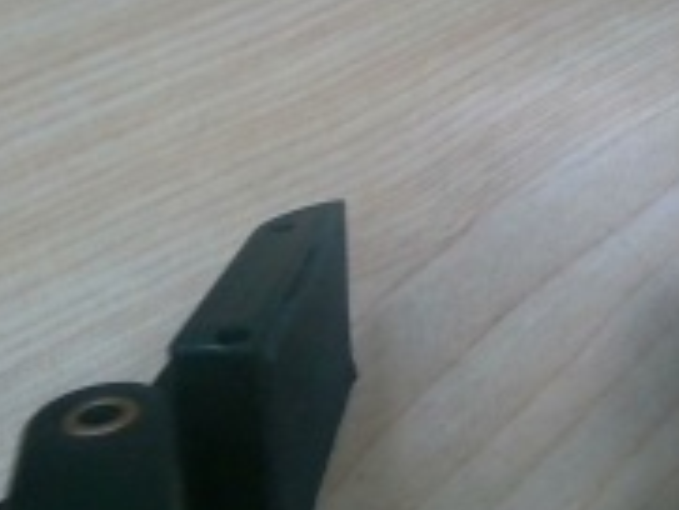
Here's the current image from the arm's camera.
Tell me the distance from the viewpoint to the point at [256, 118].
13 centimeters.
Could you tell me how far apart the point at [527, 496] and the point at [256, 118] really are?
7 centimeters.
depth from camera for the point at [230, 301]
8 centimeters.
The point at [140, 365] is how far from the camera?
12 centimeters.
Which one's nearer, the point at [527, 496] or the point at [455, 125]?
The point at [527, 496].
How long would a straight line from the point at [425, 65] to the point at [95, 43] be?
6 centimeters.
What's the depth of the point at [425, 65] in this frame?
13 centimeters.
